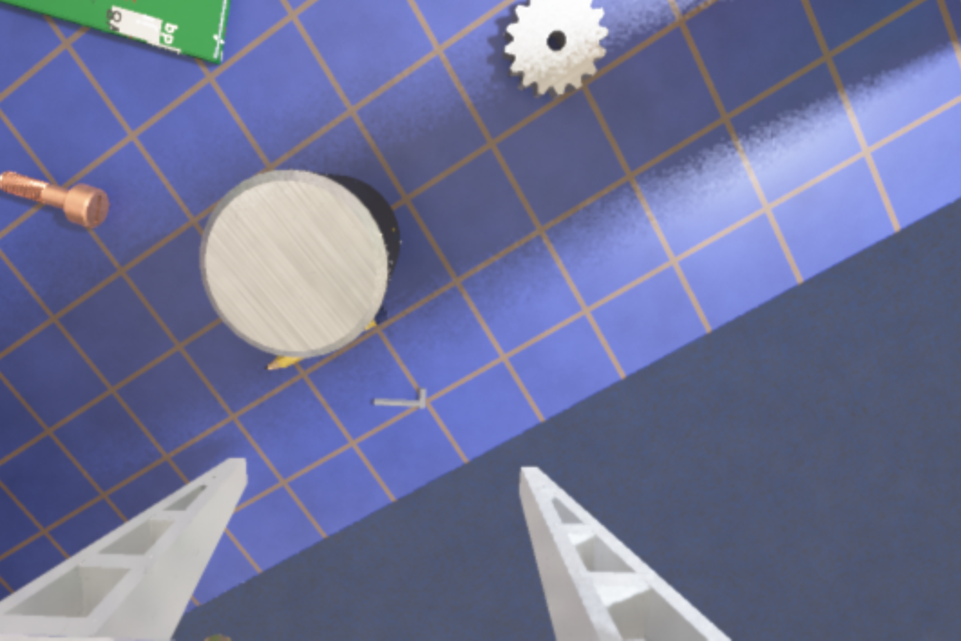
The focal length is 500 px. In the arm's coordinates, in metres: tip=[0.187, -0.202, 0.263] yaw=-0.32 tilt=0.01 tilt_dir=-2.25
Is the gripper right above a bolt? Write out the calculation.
Bolt: at (75, 201)
Where the gripper would land: (405, 317)
Gap right in the picture ≈ -0.182 m
Gap up in the picture ≈ 0.066 m
Picture right, in the arm's axes = (cos(yaw), sin(yaw)) = (cos(-0.32), sin(-0.32)) = (0.949, -0.315)
Picture up, in the arm's axes = (-sin(yaw), cos(yaw)) = (0.315, 0.949)
Move = gap right × picture right + gap up × picture up = -0.182 × (0.949, -0.315) + 0.066 × (0.315, 0.949) = (-0.152, 0.120) m
Target = tip + move = (0.187, -0.202) + (-0.152, 0.120) = (0.035, -0.082) m
Distance to move = √((-0.152)² + 0.120²) = 0.194 m
Lined up (within 0.02 m)? 0.194 ≥ 0.02, so no
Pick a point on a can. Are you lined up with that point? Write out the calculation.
Can: at (299, 259)
Where the gripper would land: (405, 317)
Gap right in the picture ≈ -0.037 m
Gap up in the picture ≈ 0.051 m
Picture right, in the arm's axes = (cos(yaw), sin(yaw)) = (cos(-0.32), sin(-0.32)) = (0.949, -0.315)
Picture up, in the arm's axes = (-sin(yaw), cos(yaw)) = (0.315, 0.949)
Move = gap right × picture right + gap up × picture up = -0.037 × (0.949, -0.315) + 0.051 × (0.315, 0.949) = (-0.019, 0.060) m
Target = tip + move = (0.187, -0.202) + (-0.019, 0.060) = (0.168, -0.142) m
Distance to move = √((-0.019)² + 0.060²) = 0.063 m
Lined up (within 0.02 m)? 0.063 ≥ 0.02, so no
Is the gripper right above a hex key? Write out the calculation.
Hex key: at (404, 402)
Where the gripper would land: (405, 317)
Gap right in the picture ≈ 0.000 m
Gap up in the picture ≈ -0.055 m
Picture right, in the arm's axes = (cos(yaw), sin(yaw)) = (cos(-0.32), sin(-0.32)) = (0.949, -0.315)
Picture up, in the arm's axes = (-sin(yaw), cos(yaw)) = (0.315, 0.949)
Move = gap right × picture right + gap up × picture up = 0.000 × (0.949, -0.315) + (-0.055) × (0.315, 0.949) = (-0.017, -0.052) m
Target = tip + move = (0.187, -0.202) + (-0.017, -0.052) = (0.170, -0.254) m
Distance to move = √((-0.017)² + (-0.052)²) = 0.055 m
Lined up (within 0.02 m)? 0.055 ≥ 0.02, so no
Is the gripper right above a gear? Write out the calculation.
Gear: at (570, 35)
Where the gripper would land: (405, 317)
Gap right in the picture ≈ 0.082 m
Gap up in the picture ≈ 0.154 m
Picture right, in the arm's axes = (cos(yaw), sin(yaw)) = (cos(-0.32), sin(-0.32)) = (0.949, -0.315)
Picture up, in the arm's axes = (-sin(yaw), cos(yaw)) = (0.315, 0.949)
Move = gap right × picture right + gap up × picture up = 0.082 × (0.949, -0.315) + 0.154 × (0.315, 0.949) = (0.126, 0.120) m
Target = tip + move = (0.187, -0.202) + (0.126, 0.120) = (0.313, -0.082) m
Distance to move = √(0.126² + 0.120²) = 0.174 m
Lined up (within 0.02 m)? 0.174 ≥ 0.02, so no
